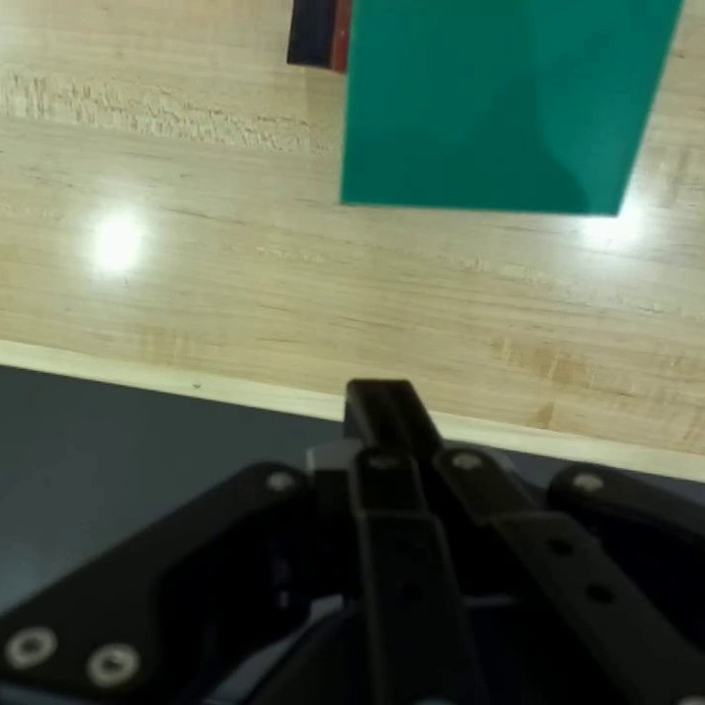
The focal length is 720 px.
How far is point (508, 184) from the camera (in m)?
0.112
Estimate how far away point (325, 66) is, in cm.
24.3
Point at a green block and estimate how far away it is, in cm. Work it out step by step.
Pixel: (499, 109)
Endpoints: (347, 94), (651, 108)
Apparent size = √((651 - 347)² + (108 - 94)²) = 304 px
True size ≈ 4.3 cm
Depth = focal length · true size / apparent size = 720 · 4.3 / 304 = 10.2 cm
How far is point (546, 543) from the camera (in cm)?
9.7
